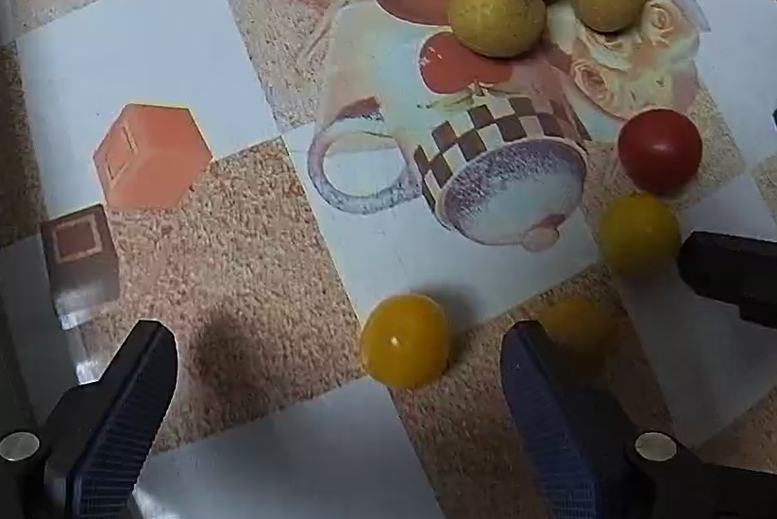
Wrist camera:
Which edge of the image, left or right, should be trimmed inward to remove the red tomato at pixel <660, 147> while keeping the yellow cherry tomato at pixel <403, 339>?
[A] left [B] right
[B] right

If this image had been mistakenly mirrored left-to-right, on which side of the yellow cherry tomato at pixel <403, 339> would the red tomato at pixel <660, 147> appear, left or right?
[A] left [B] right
[A] left

